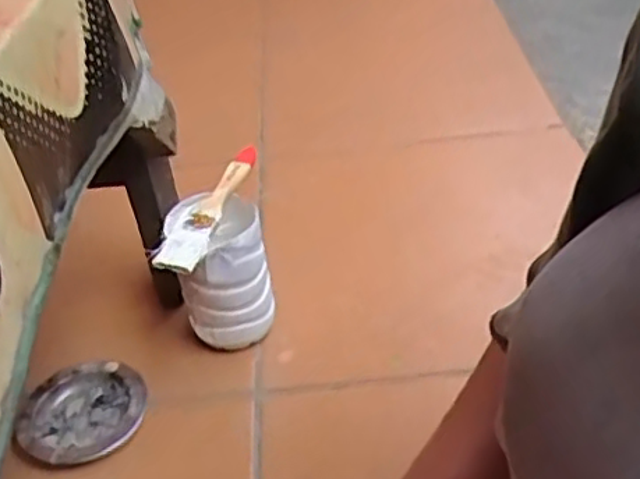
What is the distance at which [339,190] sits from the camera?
0.995m

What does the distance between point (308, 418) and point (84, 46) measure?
359mm

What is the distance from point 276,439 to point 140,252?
10.60 inches

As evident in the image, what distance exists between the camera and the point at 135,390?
0.715m

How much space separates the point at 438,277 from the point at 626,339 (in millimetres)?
637

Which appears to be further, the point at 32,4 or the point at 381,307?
the point at 381,307

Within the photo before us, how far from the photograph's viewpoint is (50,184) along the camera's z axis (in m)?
0.477

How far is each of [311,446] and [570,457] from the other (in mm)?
475

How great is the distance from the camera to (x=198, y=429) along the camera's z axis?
688mm

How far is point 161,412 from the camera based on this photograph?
0.691 metres

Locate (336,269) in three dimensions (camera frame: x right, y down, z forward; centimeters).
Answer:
(1.8, 3.2, 83.9)

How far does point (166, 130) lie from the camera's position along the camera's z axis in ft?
2.293

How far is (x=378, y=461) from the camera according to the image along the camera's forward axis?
0.649 meters

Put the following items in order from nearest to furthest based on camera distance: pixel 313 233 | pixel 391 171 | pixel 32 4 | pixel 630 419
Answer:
pixel 630 419 → pixel 32 4 → pixel 313 233 → pixel 391 171

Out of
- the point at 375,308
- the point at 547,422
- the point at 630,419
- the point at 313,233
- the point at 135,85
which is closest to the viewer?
the point at 630,419

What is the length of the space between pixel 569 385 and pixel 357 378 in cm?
52.5

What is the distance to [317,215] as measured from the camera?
927 millimetres

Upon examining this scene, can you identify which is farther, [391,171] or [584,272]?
[391,171]

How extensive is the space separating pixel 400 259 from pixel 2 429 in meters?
0.583

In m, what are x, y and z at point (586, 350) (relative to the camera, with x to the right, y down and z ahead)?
(0.071, 0.030, 0.209)

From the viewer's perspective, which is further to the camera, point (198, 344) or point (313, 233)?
point (313, 233)

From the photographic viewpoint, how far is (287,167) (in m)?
1.010

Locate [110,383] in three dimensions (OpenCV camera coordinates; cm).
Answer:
(-19.6, 13.6, 72.9)
